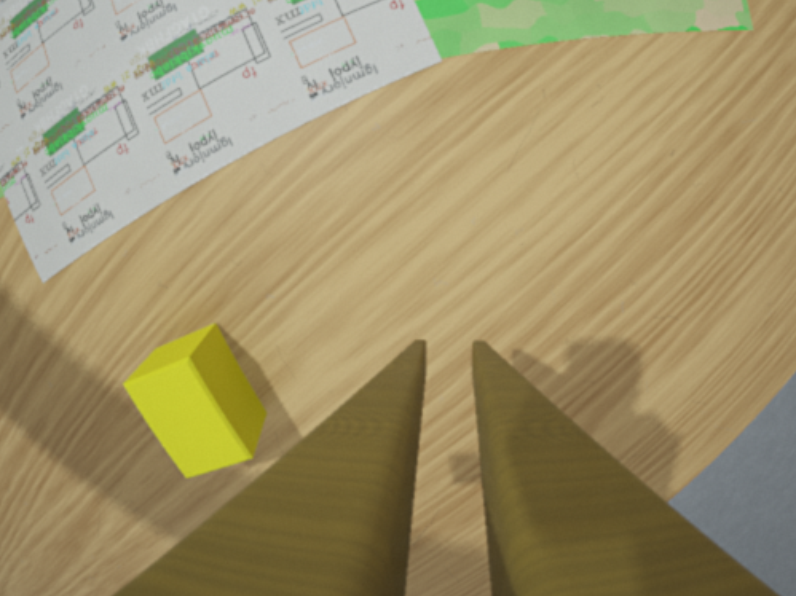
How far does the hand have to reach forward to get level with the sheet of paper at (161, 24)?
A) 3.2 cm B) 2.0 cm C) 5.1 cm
A

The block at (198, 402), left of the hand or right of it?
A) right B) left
B

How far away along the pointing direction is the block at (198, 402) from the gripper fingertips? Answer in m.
0.007 m.

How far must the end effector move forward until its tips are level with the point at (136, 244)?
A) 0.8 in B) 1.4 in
B

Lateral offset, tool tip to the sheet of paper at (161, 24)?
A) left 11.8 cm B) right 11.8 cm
A

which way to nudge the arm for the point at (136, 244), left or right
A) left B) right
A

